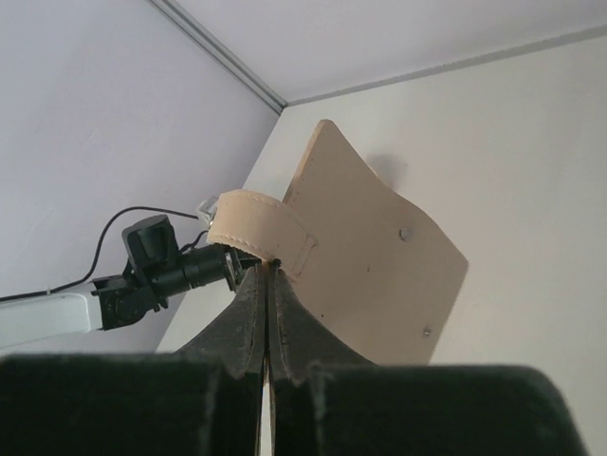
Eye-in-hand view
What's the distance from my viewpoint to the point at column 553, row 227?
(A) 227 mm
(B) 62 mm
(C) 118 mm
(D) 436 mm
(D)
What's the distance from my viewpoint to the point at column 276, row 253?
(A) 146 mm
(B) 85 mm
(A)
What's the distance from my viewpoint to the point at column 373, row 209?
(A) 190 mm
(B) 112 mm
(A)
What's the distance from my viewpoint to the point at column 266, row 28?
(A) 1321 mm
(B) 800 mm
(B)
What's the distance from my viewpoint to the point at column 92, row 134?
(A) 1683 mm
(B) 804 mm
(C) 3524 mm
(B)
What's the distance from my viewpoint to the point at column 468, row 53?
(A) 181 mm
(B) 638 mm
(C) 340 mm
(B)
